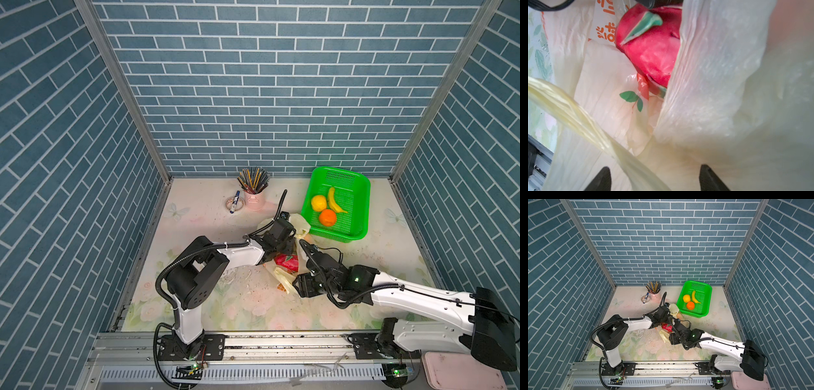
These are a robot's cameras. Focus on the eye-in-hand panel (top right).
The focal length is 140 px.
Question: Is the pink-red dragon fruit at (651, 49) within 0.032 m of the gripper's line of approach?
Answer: no

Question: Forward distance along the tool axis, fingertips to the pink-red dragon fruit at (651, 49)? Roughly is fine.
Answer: The pink-red dragon fruit at (651, 49) is 5 cm ahead.

